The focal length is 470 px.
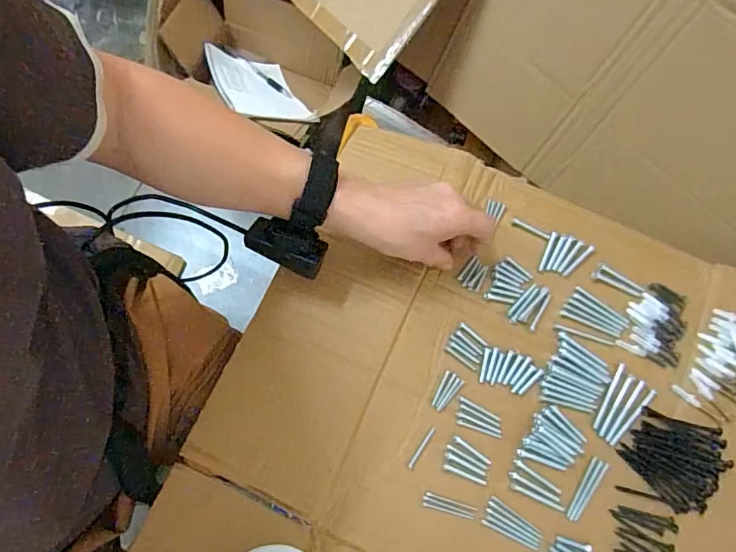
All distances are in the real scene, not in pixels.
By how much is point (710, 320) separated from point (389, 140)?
14.48 inches

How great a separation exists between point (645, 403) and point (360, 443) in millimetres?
268

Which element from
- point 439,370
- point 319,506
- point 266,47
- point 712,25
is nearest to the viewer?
point 319,506

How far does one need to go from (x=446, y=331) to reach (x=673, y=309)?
0.738 feet

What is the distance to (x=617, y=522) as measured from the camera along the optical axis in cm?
41.8

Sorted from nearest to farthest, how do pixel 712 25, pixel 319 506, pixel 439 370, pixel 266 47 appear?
pixel 319 506 → pixel 439 370 → pixel 712 25 → pixel 266 47

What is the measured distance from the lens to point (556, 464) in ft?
1.398

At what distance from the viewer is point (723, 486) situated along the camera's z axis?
1.403ft

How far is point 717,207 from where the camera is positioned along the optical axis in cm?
60.1

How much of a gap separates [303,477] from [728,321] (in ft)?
1.428

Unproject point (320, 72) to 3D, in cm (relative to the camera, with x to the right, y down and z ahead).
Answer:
(-8.9, -36.8, 88.8)

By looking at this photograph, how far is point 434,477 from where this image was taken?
0.414 metres

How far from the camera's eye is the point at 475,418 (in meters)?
0.432

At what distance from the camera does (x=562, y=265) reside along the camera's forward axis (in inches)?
19.04

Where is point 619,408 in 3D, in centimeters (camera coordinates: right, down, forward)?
(23.3, 12.4, 44.7)

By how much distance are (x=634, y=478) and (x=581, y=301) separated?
16.6 centimetres

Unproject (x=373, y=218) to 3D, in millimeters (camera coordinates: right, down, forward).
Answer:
(4, -46, 393)

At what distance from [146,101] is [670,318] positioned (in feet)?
1.628

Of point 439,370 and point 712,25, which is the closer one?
point 439,370

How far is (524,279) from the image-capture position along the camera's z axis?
0.476m

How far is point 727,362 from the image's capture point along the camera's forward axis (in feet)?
1.532

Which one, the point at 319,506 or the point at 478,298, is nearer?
the point at 319,506
